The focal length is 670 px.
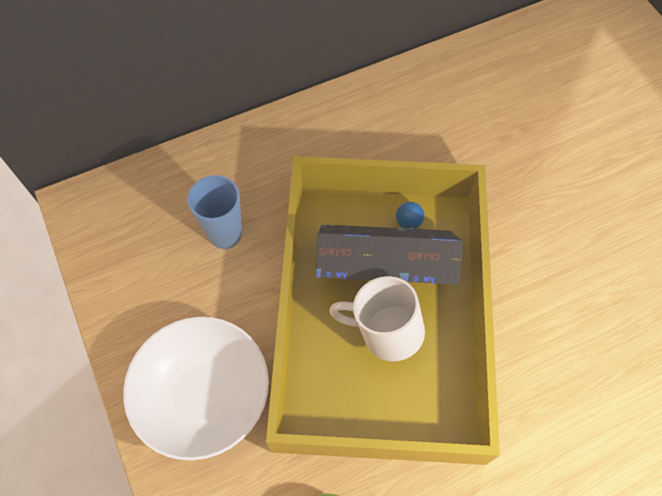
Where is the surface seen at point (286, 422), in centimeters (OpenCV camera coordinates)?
(-5.5, 21.6, 82.9)

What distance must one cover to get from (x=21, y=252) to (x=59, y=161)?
30.99 inches

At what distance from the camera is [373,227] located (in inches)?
35.47

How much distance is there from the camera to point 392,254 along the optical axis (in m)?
0.81

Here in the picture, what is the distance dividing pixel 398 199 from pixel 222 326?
31.3cm

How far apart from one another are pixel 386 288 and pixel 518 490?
28.7 cm

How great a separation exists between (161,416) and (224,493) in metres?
0.12

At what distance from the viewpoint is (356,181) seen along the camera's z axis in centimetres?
94.3

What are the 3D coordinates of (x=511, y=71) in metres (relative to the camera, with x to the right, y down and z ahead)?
(0.288, -0.282, 1.069)

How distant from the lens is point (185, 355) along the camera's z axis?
0.86m

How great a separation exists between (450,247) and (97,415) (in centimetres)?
100.4

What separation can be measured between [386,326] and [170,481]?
0.32m

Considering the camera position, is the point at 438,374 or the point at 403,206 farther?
the point at 403,206

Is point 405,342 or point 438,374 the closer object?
point 405,342

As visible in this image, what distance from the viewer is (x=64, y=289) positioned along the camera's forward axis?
1.60 meters

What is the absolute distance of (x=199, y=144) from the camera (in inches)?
39.81

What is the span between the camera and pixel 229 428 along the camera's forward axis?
0.82 metres

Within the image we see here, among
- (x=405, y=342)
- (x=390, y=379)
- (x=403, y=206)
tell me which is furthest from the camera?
(x=403, y=206)

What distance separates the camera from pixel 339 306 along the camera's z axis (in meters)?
0.80

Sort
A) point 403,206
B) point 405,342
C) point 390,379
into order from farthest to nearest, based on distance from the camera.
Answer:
point 403,206, point 390,379, point 405,342

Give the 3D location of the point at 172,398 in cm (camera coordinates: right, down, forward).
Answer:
(-19.9, 18.9, 84.1)

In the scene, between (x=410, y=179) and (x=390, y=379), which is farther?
(x=410, y=179)

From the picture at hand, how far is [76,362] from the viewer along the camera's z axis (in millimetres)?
1525
